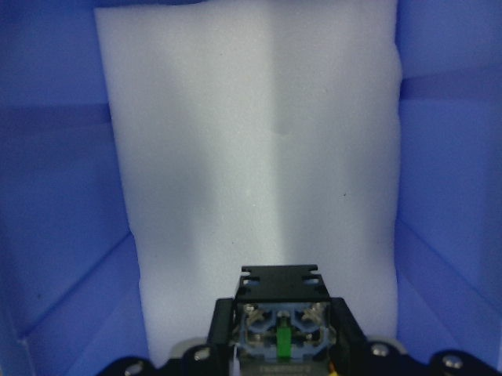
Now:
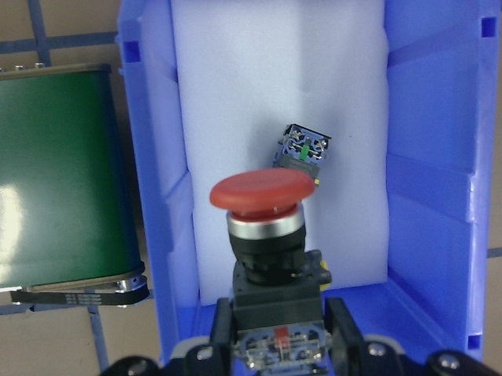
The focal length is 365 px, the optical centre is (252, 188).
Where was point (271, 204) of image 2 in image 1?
out of view
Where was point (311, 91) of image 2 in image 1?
[288, 134]
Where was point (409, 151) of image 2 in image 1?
[424, 227]
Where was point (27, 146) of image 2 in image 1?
out of view
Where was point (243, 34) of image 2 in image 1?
[193, 57]
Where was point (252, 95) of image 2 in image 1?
[207, 140]
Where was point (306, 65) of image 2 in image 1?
[281, 98]
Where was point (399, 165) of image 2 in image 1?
[411, 242]
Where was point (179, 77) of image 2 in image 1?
[109, 116]
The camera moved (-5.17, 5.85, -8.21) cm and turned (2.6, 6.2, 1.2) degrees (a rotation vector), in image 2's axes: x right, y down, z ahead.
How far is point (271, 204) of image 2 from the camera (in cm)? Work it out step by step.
Same point in image 1: out of view, so can't triangulate
Depth ≈ 14.5 cm
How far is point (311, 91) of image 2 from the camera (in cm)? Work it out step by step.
Same point in image 1: (288, 134)
Lens distortion: small
With the camera's turn undone = (288, 134) rotated by (-2.6, -6.2, -1.2) degrees = (247, 151)
Parallax in x = 247 − 311 = -64 px
Pixels from centre = 247 − 252 = -5 px
Depth = (focal length × move right − pixels from centre × move ahead) / parallax = (365 × (-5.17) − (-5) × (-8.21)) / (-64) = (-1887.05 − 41.05) / (-64) = -1928.1 / (-64) = 30.1 cm
